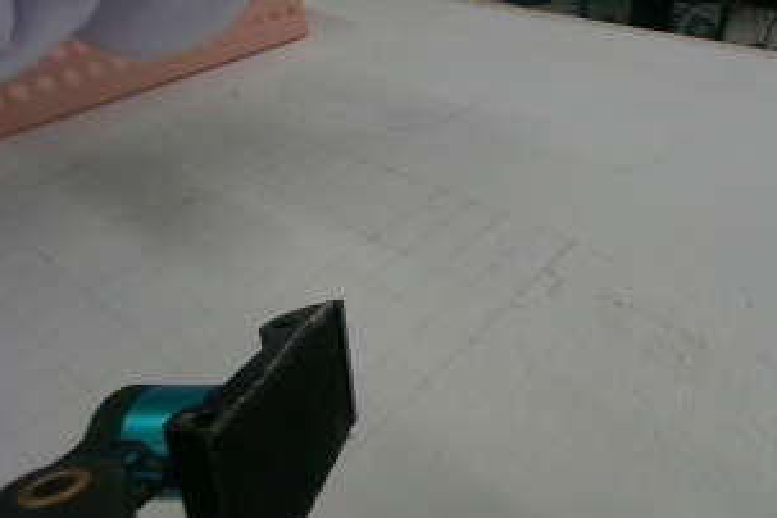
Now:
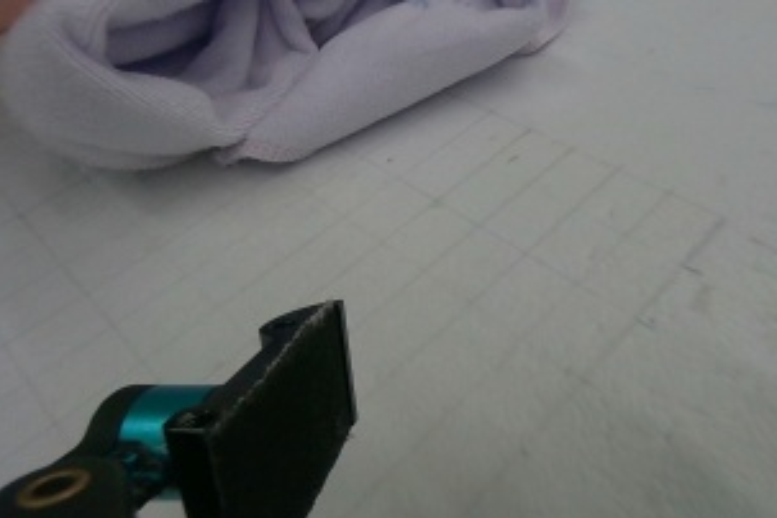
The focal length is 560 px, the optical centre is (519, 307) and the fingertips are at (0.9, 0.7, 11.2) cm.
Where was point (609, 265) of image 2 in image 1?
[492, 272]
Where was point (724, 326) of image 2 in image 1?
[569, 305]
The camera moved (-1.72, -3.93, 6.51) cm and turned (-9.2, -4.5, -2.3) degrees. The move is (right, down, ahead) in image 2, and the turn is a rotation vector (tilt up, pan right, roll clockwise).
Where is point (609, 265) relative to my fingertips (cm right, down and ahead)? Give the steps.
In image 1: (492, 272)
Lens distortion: small
Corrected for the turn = (492, 272) rotated by (9.2, 4.5, 2.3) degrees = (539, 180)
Disparity in y = 180 − 265 = -85 px
Pixels from centre = 180 − 307 = -127 px
Depth = (focal length × move down − pixels from centre × move ahead) / disparity = (560 × (-3.93) − (-127) × 6.51) / (-85) = (-2200.8 − (-826.77)) / (-85) = -1374.03 / (-85) = 16.2 cm
Right of the camera = (x − centre x) × depth / focal length = (609 − 519) × 16.2 / 560 = 2.6 cm
Down from the camera = (y − centre y) × depth / focal length = (265 − 307) × 16.2 / 560 = -1.2 cm
From the fingertips = (right, down, depth) − fingertips = (2.6, -1.2, 16.2) − (0.9, 0.7, 11.2) = (1.7, -1.9, 5.0) cm
Between the fingers? no
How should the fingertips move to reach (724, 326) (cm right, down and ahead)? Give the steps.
In image 1: (569, 305)
Lens distortion: small
Corrected for the turn = (569, 305) rotated by (9.2, 4.5, 2.3) degrees = (617, 217)
Disparity in y = 217 − 326 = -109 px
Pixels from centre = 217 − 307 = -90 px
Depth = (focal length × move down − pixels from centre × move ahead) / disparity = (560 × (-3.93) − (-90) × 6.51) / (-109) = (-2200.8 − (-585.9)) / (-109) = -1614.9 / (-109) = 14.8 cm
Right of the camera = (x − centre x) × depth / focal length = (724 − 519) × 14.8 / 560 = 5.4 cm
Down from the camera = (y − centre y) × depth / focal length = (326 − 307) × 14.8 / 560 = 0.5 cm
From the fingertips = (right, down, depth) − fingertips = (5.4, 0.5, 14.8) − (0.9, 0.7, 11.2) = (4.5, -0.2, 3.6) cm
Between the fingers? no
